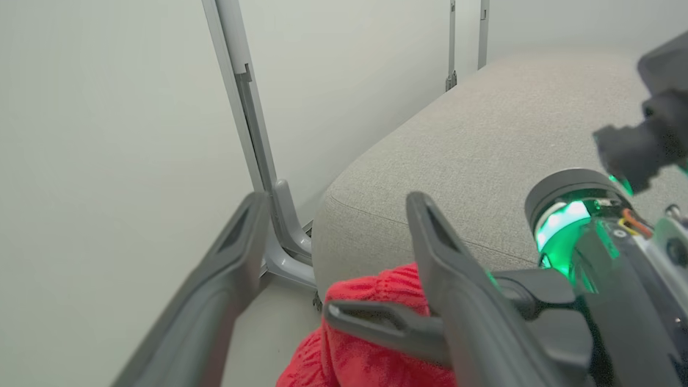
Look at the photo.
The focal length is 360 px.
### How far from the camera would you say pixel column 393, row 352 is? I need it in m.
I'd say 0.128 metres.

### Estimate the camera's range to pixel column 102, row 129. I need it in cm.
I'd say 48.2 centimetres.

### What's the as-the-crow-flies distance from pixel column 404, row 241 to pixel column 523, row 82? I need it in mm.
They're about 531 millimetres apart.

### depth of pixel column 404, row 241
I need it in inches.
I'd say 17.8 inches.

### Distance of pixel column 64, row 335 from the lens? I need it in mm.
492 millimetres from the camera.

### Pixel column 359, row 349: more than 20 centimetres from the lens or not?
No

